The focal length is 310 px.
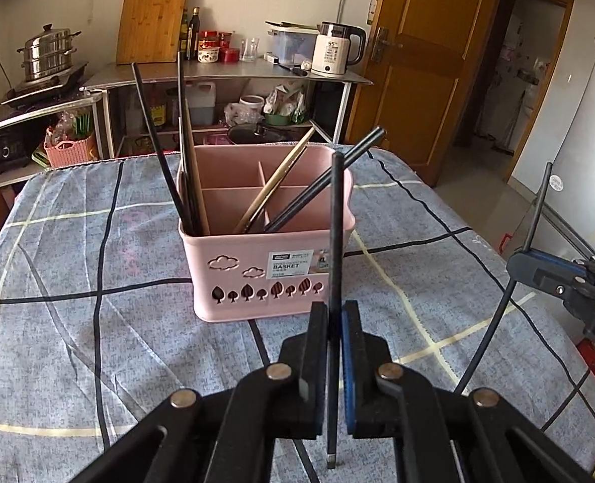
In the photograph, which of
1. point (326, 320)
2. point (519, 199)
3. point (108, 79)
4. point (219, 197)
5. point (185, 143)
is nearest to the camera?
point (326, 320)

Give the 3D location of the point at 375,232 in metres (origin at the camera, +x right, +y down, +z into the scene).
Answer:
(0.109, -0.012, 0.423)

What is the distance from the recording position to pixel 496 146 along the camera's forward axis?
10.092ft

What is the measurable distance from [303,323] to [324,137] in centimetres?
128.9

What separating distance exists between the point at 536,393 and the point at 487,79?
334.9cm

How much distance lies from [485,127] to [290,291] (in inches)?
144.86

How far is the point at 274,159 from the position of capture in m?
0.295

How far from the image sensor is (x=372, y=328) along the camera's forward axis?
0.304m

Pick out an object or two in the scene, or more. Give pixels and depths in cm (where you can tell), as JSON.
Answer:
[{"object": "pink basket", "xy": [241, 277], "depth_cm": 26.6}, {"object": "bench", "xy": [60, 337]}]

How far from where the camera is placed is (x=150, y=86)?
1.178 metres

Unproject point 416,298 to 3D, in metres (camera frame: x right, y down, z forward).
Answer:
(0.136, 0.067, 0.335)

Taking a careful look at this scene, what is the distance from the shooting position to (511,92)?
271.3 cm

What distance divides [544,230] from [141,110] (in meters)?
1.709

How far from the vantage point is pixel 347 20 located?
136.4 cm

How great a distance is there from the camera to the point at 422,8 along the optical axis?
3.551ft

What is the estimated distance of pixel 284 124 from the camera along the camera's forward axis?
1494 mm

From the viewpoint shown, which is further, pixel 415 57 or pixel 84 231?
pixel 415 57

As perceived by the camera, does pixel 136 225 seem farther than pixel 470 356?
Yes
